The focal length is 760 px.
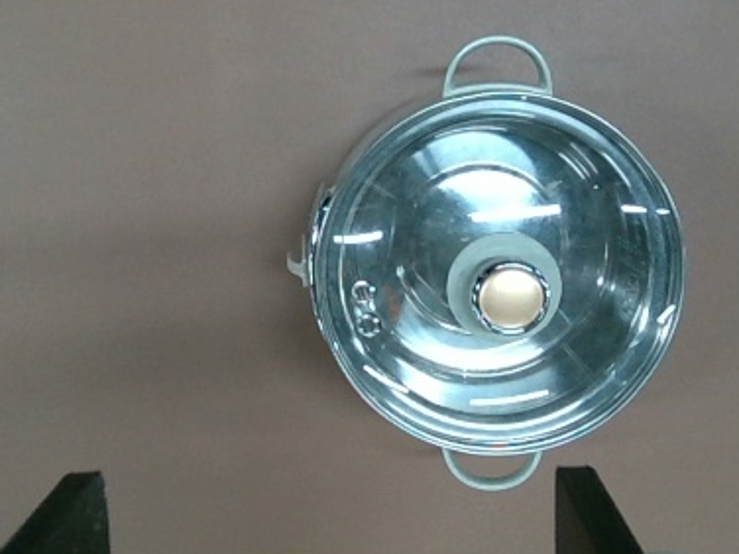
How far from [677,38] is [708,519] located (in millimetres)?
413

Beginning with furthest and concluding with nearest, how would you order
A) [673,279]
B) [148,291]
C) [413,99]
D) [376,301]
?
[148,291] → [413,99] → [376,301] → [673,279]

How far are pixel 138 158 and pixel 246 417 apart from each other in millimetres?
237

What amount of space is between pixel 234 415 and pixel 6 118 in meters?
0.31

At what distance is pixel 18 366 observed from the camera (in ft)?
2.17

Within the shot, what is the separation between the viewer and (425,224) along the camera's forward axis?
0.58 meters

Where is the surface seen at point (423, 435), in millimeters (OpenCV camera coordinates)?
(37, 106, 525)

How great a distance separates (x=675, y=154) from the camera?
60.8 cm

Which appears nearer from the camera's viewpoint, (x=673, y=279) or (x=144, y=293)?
(x=673, y=279)

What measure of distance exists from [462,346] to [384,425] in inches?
4.69

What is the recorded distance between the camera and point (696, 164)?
609 millimetres

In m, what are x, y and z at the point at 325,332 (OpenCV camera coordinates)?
(-0.030, 0.037, 0.527)

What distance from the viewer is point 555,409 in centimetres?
54.1

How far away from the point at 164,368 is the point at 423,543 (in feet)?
0.89

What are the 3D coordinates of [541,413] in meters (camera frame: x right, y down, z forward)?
(0.121, 0.095, 0.543)

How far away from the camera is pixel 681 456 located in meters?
0.66

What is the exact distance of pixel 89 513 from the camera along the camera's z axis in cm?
14.5

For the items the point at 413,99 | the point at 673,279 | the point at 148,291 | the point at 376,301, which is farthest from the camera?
the point at 148,291

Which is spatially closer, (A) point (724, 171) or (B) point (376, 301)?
(B) point (376, 301)

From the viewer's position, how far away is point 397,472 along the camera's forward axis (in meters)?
0.67

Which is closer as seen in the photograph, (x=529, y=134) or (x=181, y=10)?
(x=529, y=134)

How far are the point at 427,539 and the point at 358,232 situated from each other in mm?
300

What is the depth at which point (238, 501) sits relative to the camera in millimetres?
681
